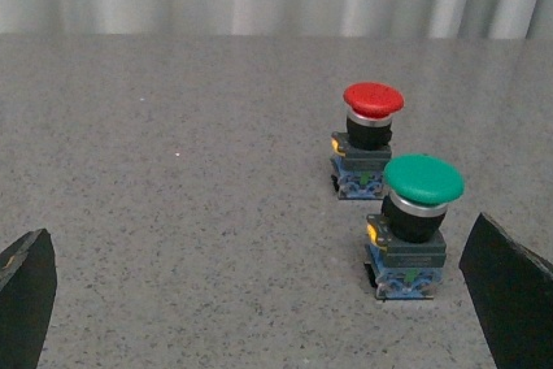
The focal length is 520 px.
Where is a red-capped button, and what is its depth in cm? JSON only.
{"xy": [369, 99], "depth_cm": 33.6}
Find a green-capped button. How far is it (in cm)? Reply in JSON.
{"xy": [425, 179], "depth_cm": 25.8}
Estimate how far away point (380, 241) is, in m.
0.273
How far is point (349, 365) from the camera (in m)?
0.251
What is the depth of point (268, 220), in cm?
34.8
